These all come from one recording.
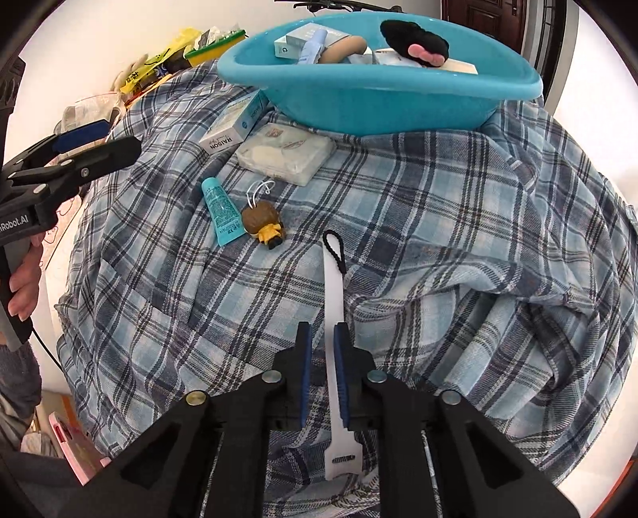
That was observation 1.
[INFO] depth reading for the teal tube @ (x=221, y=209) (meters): 0.19
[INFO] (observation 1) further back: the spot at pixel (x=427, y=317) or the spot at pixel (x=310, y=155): spot at pixel (x=310, y=155)
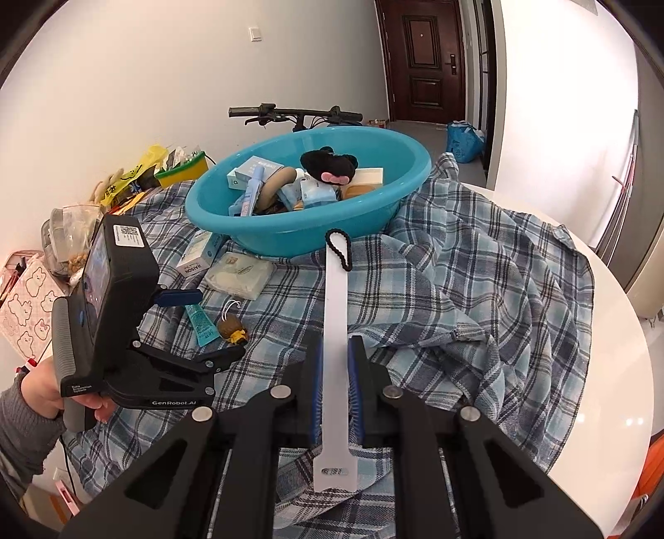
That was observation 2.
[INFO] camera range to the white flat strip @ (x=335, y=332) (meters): 0.12
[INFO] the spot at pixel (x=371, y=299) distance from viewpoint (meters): 0.25
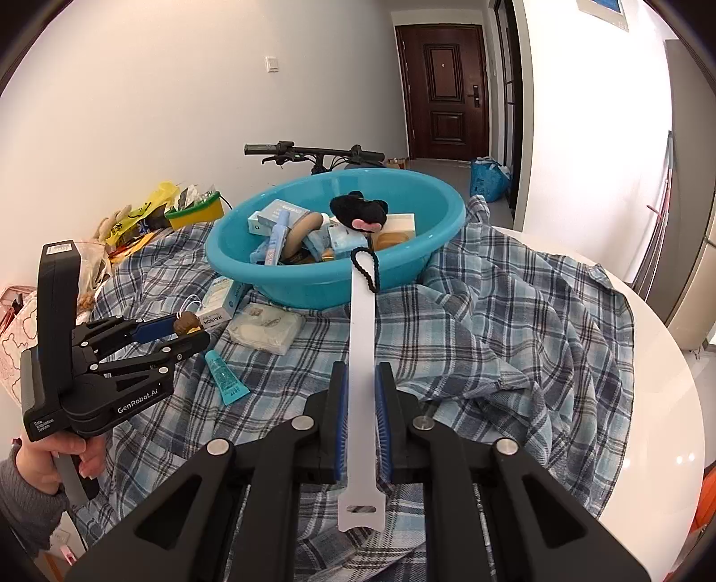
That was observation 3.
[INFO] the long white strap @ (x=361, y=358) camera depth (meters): 0.12
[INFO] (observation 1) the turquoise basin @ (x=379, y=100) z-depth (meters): 0.13
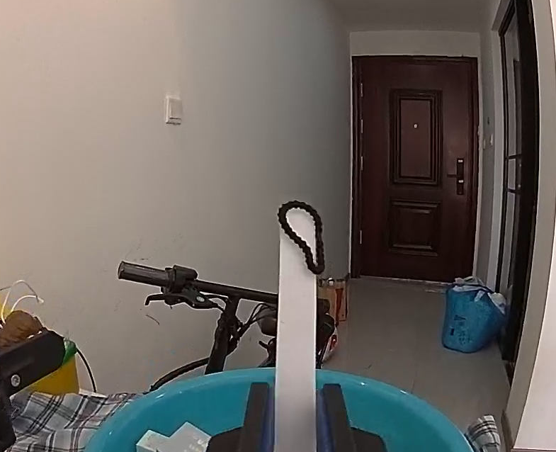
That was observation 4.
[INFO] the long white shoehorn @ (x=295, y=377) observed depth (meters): 0.12
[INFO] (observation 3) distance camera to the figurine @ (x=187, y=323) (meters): 0.22
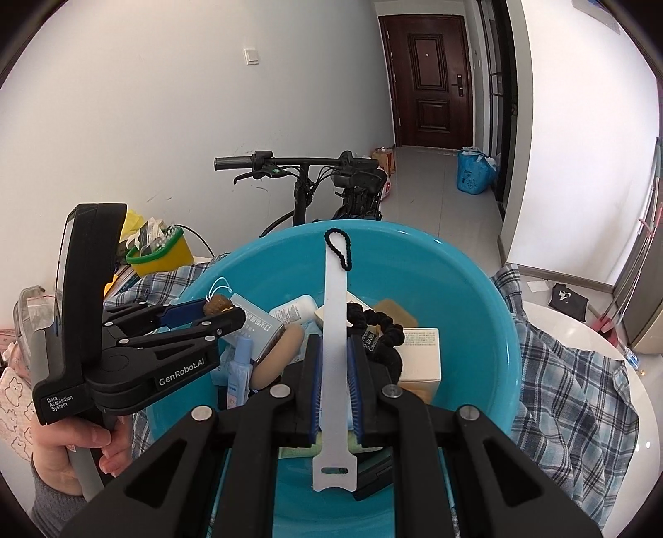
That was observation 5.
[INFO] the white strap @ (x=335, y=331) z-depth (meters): 0.12
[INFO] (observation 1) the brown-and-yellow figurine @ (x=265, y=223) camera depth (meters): 0.17
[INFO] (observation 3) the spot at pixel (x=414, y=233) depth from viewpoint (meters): 0.34
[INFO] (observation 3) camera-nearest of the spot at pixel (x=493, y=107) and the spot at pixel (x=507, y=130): spot at pixel (x=507, y=130)
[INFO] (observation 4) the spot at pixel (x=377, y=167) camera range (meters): 4.13
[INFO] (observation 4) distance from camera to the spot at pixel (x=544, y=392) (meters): 1.32
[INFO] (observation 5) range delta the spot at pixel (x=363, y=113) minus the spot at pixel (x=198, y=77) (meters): 1.56
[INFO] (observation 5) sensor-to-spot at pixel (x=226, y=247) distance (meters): 1.04
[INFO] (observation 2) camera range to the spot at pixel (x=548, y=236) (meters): 0.29
